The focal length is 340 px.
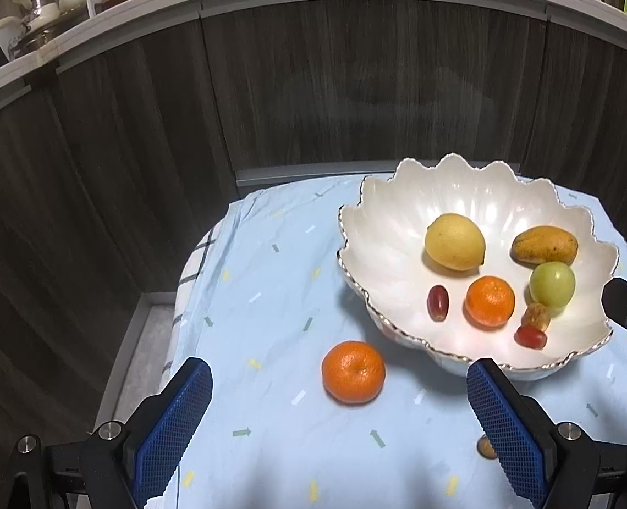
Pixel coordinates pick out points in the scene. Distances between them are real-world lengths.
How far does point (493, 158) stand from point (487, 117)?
0.091 metres

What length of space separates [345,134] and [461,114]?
0.714 ft

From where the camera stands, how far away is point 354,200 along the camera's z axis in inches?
17.23

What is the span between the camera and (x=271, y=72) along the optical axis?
50.8cm

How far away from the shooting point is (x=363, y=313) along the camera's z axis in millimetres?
304

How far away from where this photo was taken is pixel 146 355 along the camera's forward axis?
84.8 centimetres

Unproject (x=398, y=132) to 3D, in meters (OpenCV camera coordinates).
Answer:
(0.151, -0.223, 0.573)

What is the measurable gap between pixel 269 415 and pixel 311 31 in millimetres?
529

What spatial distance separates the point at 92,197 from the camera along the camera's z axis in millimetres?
681

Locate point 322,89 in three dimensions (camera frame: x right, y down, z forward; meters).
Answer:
(0.010, -0.281, 0.527)

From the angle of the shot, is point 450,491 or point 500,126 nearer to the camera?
point 450,491

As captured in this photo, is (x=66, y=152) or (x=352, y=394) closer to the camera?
(x=352, y=394)

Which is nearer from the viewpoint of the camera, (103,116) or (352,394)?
(352,394)

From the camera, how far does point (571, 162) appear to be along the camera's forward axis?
0.561 meters

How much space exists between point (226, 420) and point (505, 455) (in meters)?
0.220

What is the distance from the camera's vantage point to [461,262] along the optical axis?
299mm

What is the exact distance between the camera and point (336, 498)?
0.187 meters

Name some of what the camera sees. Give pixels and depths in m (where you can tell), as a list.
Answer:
- white scalloped bowl (388, 246): 0.347 m
- blue cloth (287, 471): 0.205 m
- green fruit (553, 283): 0.249 m
- small brown fruit (484, 447)
- lemon (455, 242): 0.296 m
- loose orange (353, 372): 0.228 m
